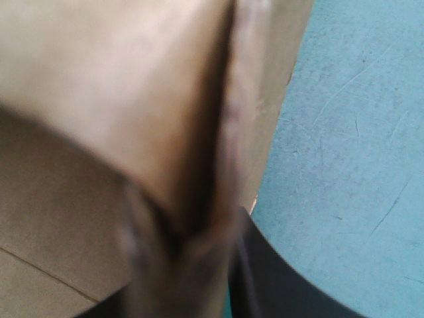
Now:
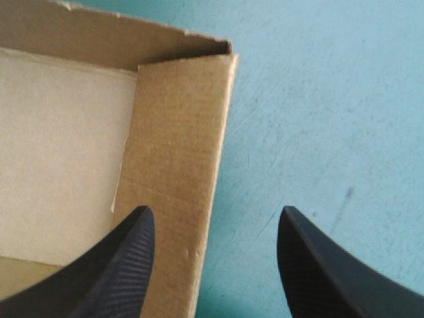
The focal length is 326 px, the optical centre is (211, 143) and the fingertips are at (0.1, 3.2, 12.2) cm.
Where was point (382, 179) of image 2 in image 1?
out of view
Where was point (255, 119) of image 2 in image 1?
[363, 81]
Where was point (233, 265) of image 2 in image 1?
[340, 267]
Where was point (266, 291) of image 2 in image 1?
[394, 313]
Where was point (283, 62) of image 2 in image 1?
[396, 22]
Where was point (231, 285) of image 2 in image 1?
[338, 297]
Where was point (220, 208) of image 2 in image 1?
[319, 184]
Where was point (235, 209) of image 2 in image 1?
[340, 188]
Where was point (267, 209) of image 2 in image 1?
[387, 192]
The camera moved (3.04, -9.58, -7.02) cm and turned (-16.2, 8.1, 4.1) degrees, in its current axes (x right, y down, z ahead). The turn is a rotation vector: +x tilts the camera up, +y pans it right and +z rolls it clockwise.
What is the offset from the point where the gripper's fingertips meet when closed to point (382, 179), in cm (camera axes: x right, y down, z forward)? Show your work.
In image 1: out of view, so can't triangulate
Depth by eye ≈ 30.2 cm
Right of the camera = (x − centre x) × depth / focal length = (382 − 211) × 30.2 / 326 = 15.8 cm
Down from the camera = (y − centre y) × depth / focal length = (179 − 143) × 30.2 / 326 = 3.3 cm
From the fingertips = (right, down, depth) − fingertips = (15.8, 3.3, 30.2) − (0.1, 3.2, 12.2) = (15.7, 0.1, 18.0) cm
Between the fingers? no
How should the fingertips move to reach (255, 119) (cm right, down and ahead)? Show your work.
In image 1: (363, 81)
Lens distortion: small
Without the rotation = (363, 81) rotated by (16.2, -8.1, -4.1) degrees = (314, -26)
Parallax in y = -26 − 119 = -145 px
Pixels from centre = -26 − 143 = -169 px
Depth = (focal length × move down − pixels from centre × move ahead) / parallax = (326 × (-9.58) − (-169) × (-7.02)) / (-145) = (-3123.08 − 1186.38) / (-145) = -4309.46 / (-145) = 29.7 cm
Right of the camera = (x − centre x) × depth / focal length = (255 − 211) × 29.7 / 326 = 4.0 cm
Down from the camera = (y − centre y) × depth / focal length = (119 − 143) × 29.7 / 326 = -2.2 cm
From the fingertips = (right, down, depth) − fingertips = (4.0, -2.2, 29.7) − (0.1, 3.2, 12.2) = (3.9, -5.4, 17.5) cm
Between the fingers? no
